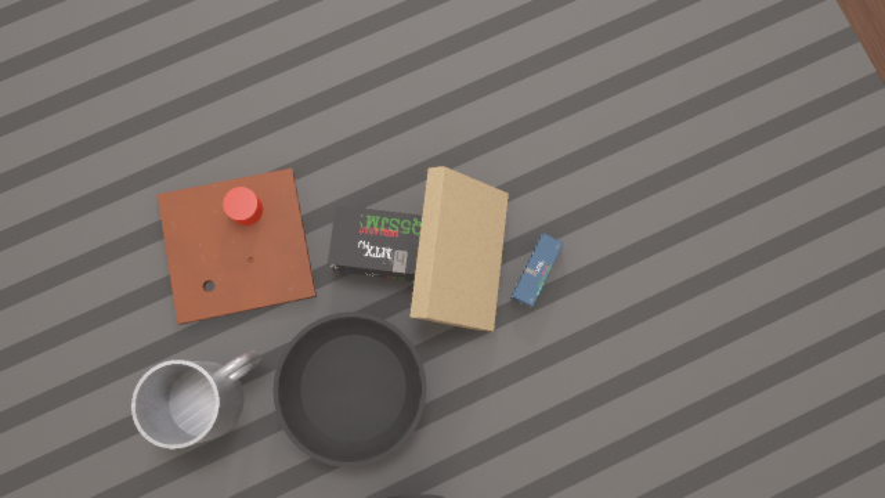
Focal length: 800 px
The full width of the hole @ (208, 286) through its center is 12 mm.
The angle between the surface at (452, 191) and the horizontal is 48°.
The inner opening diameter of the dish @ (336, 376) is 130 mm.
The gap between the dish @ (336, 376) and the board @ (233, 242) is 30 mm.
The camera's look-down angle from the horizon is 81°.
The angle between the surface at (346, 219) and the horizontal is 0°.
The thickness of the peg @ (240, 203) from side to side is 32 mm.
